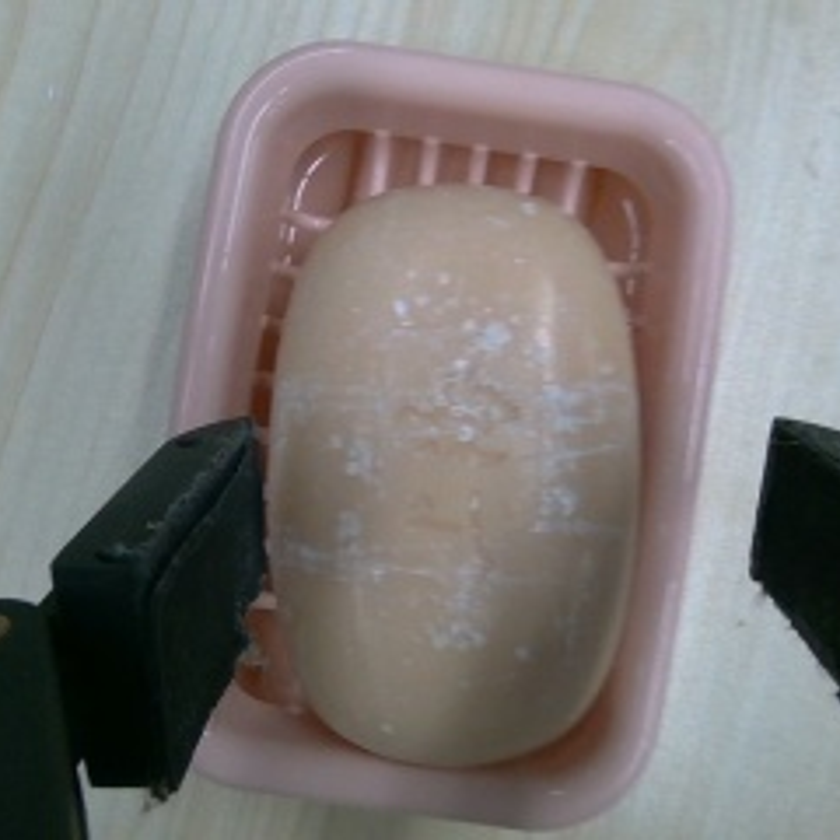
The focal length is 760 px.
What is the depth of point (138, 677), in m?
0.067
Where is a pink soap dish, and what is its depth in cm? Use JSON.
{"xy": [358, 120], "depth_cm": 13.2}
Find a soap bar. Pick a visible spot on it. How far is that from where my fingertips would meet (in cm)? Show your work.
Where the fingertips would meet: pixel (509, 470), depth ~ 11.4 cm
Soap bar: pixel (456, 428), depth ~ 10.9 cm
Ahead = object depth - fingertip depth = 10.9 - 11.4 = -0.5 cm
Right of the fingertips ~ -0.8 cm
Down from the fingertips ~ -0.6 cm
Total distance = sqrt(ahead**2 + right**2 + down**2) = sqrt((-0.5)**2 + (-0.8)**2 + (-0.6)**2) = 1.1 cm
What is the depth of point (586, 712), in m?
0.125
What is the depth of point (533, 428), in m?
0.109
